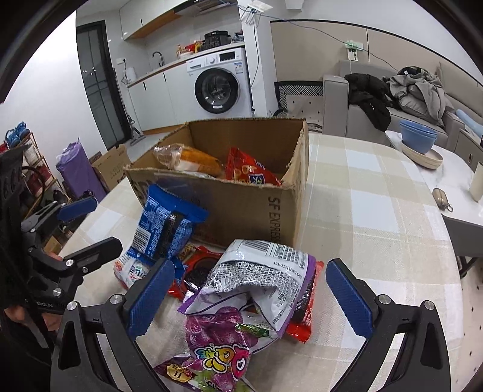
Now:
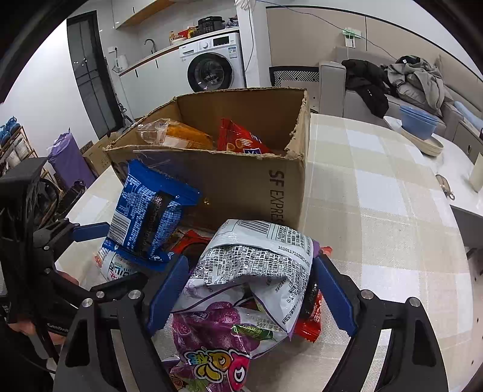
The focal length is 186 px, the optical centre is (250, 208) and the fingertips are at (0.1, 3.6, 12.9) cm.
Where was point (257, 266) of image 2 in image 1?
[254, 278]
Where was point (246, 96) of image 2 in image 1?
[251, 126]
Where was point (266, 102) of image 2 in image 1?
[268, 132]
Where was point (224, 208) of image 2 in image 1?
[229, 226]
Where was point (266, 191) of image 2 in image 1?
[265, 213]
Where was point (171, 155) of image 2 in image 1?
[186, 181]
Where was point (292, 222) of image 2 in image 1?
[287, 239]
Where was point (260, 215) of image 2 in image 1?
[260, 233]
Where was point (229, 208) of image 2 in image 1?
[234, 226]
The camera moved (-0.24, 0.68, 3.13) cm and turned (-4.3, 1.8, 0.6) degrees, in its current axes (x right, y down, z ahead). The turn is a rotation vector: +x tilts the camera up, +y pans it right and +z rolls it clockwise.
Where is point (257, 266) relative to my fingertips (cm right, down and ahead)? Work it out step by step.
Match in image 1: (254, 278)
Lens distortion: small
With the camera's turn undone = (254, 278) rotated by (4.3, -1.8, -0.6) degrees = (249, 262)
Parallax in x = 249 − 257 = -8 px, too small to triangulate
Estimated depth ≈ 9.8 cm
Right of the camera = (x − centre x) × depth / focal length = (257 − 250) × 9.8 / 186 = 0.4 cm
Down from the camera = (y − centre y) × depth / focal length = (266 − 208) × 9.8 / 186 = 3.1 cm
Offset = (right, down, depth) − fingertips = (0.4, 3.1, 9.8) − (0.1, 3.6, 12.9) = (0.3, -0.5, -3.1) cm
Between the fingers? maybe
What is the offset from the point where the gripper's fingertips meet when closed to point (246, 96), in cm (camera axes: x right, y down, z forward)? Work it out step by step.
Match in image 1: (251, 126)
Lens distortion: too large to triangulate
Estimated depth ≈ 23.3 cm
Right of the camera ≈ -0.6 cm
Down from the camera ≈ -16.3 cm
Offset = (right, down, depth) − fingertips = (-0.6, -16.3, 23.3) − (0.1, 3.6, 12.9) = (-0.7, -19.9, 10.4) cm
Between the fingers? no
